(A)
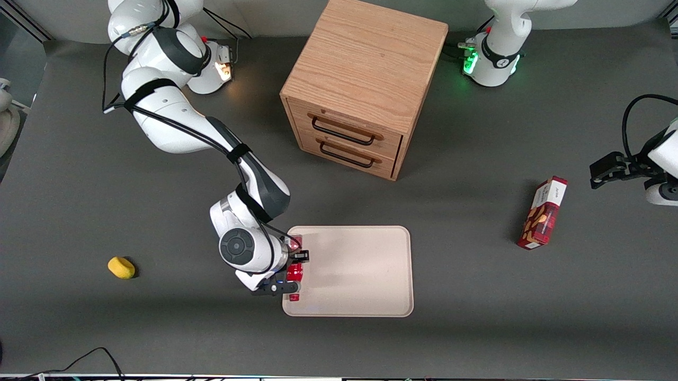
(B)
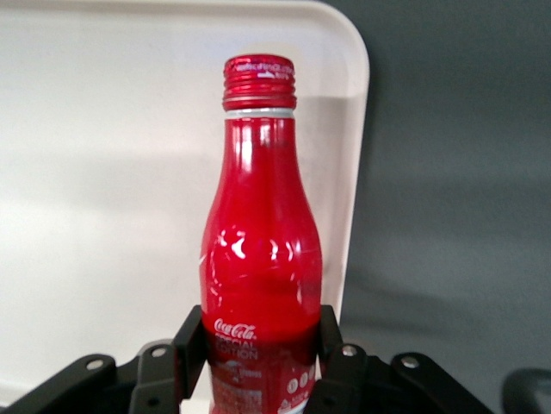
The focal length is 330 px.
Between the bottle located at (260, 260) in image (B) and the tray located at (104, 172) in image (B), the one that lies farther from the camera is the tray.
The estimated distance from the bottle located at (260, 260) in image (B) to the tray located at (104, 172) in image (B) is 14.3 cm.
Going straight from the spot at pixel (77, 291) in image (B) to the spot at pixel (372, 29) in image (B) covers 25.0 cm.
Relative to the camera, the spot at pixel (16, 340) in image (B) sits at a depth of 24.1 cm.
